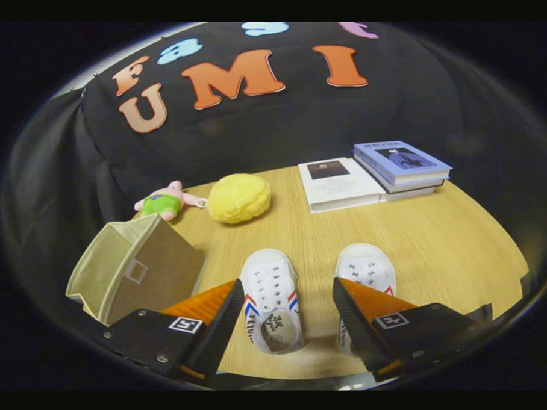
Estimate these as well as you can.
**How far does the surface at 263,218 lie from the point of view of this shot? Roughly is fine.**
around 18in

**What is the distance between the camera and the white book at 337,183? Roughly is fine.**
around 19in

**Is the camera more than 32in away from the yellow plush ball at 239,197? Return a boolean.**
false

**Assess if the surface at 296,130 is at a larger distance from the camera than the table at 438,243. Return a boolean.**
true

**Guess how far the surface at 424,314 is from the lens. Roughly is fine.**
around 2in

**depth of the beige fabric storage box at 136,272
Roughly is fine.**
around 8in

